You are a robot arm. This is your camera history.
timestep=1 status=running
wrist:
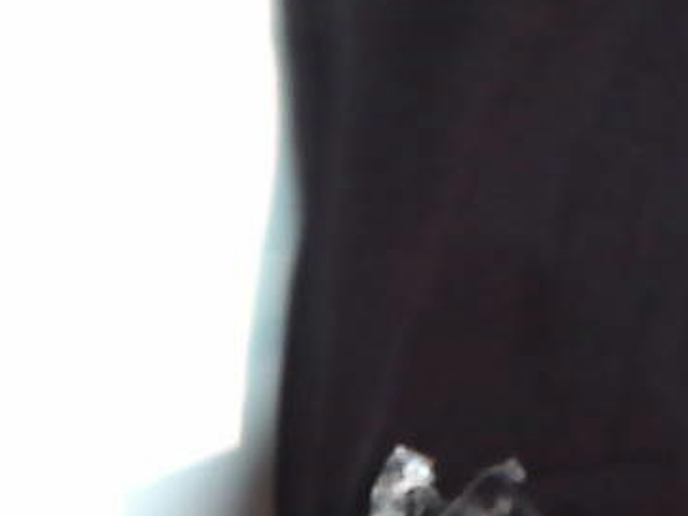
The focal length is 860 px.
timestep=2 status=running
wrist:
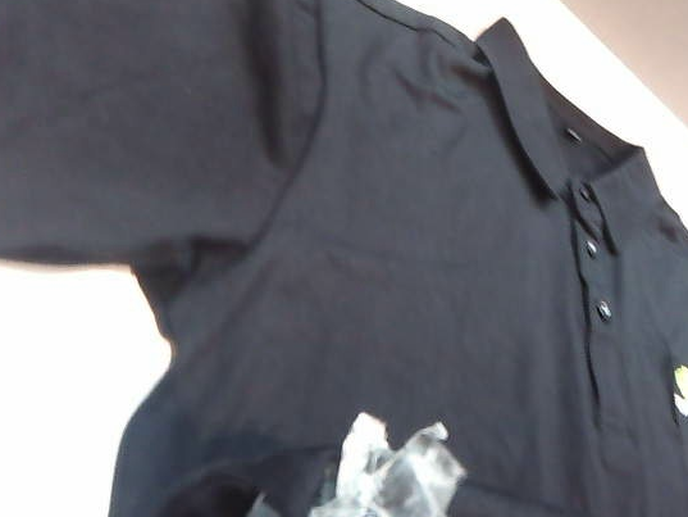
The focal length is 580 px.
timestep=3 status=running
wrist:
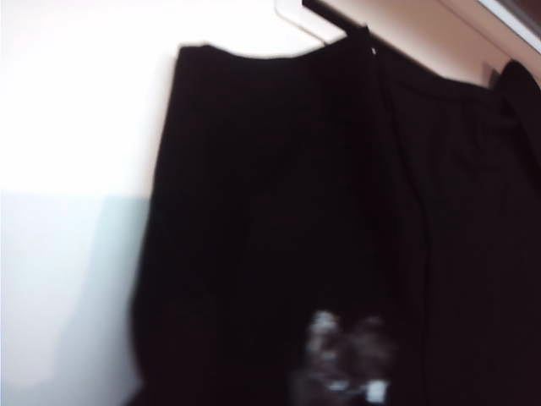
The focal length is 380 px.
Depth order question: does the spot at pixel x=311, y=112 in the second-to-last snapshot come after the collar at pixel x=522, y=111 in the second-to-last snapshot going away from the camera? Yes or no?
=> no
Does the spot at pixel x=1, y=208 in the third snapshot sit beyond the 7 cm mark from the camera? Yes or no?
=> yes
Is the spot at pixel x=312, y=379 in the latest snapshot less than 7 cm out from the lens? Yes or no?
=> no
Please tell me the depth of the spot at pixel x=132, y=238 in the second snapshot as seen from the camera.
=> Estimated at 18.6 cm.
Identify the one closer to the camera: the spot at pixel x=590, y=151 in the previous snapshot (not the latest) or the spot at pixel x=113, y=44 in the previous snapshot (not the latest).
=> The spot at pixel x=113, y=44 in the previous snapshot (not the latest) is closer.
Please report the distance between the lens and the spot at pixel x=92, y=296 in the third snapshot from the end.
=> I'd say 9.0 cm.
